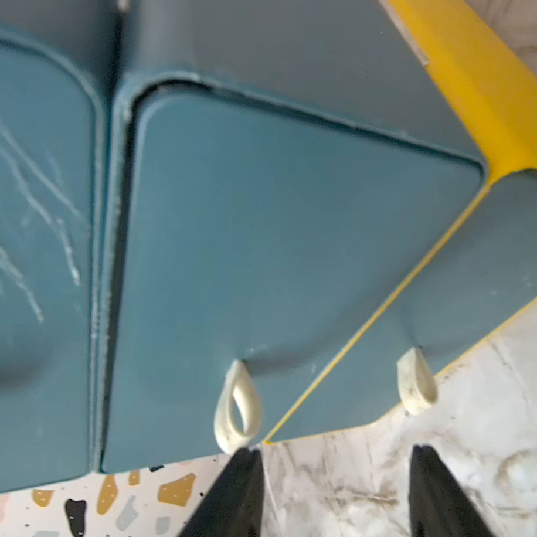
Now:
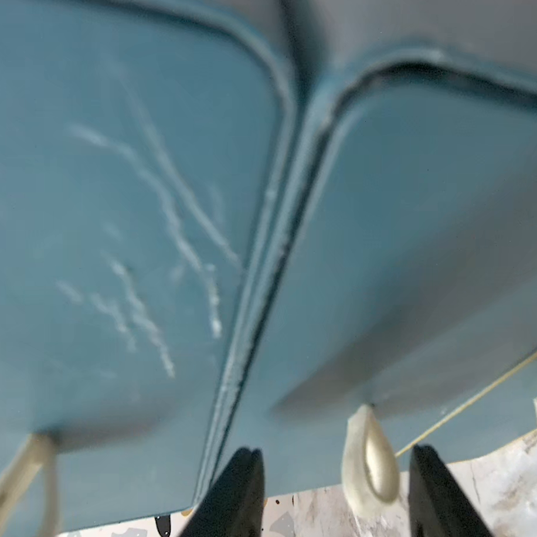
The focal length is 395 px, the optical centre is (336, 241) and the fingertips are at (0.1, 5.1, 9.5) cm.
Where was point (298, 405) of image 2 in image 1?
[173, 360]
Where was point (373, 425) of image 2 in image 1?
[242, 377]
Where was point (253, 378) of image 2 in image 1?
[122, 329]
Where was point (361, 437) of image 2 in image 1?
[230, 387]
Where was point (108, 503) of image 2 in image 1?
out of view
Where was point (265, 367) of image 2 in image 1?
[131, 319]
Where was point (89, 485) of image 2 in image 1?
out of view
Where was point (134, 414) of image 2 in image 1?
[11, 358]
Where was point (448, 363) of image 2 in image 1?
[300, 322]
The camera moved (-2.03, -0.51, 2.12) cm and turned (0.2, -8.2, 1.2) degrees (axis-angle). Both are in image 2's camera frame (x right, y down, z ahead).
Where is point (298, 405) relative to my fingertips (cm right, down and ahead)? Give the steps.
Same point in image 1: (173, 360)
Lens distortion: small
Corrected for the turn = (173, 360) rotated by (-0.2, 8.2, -1.2) degrees = (238, 359)
Disparity in x = 238 - 298 = -60 px
Pixels from centre = 238 - 336 = -98 px
Depth = (focal length · move right - pixels from centre · move ahead) / disparity = (395 · (-2.03) - (-98) · 2.12) / (-60) = (-801.85 - (-207.76)) / (-60) = -594.09 / (-60) = 9.9 cm
Right of the camera ≈ -0.9 cm
Down from the camera ≈ 3.8 cm
From the fingertips = (right, down, depth) - fingertips = (-0.9, 3.8, 9.9) - (0.1, 5.1, 9.5) = (-1.0, -1.3, 0.4) cm
If I closed now, would that point be between the fingertips? maybe
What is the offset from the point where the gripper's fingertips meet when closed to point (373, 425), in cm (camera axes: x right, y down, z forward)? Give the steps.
Same point in image 1: (242, 377)
Lens distortion: small
Corrected for the turn = (242, 377) rotated by (-0.2, 8.2, -1.2) degrees = (303, 377)
Disparity in x = 303 - 373 = -70 px
Pixels from centre = 303 - 336 = -33 px
Depth = (focal length · move right - pixels from centre · move ahead) / disparity = (395 · (-2.03) - (-33) · 2.12) / (-70) = (-801.85 - (-69.96)) / (-70) = -731.89 / (-70) = 10.5 cm
Right of the camera ≈ 1.0 cm
Down from the camera ≈ 4.6 cm
From the fingertips = (right, down, depth) - fingertips = (1.0, 4.6, 10.5) - (0.1, 5.1, 9.5) = (0.9, -0.5, 1.0) cm
If I closed now, would that point be between the fingertips? maybe
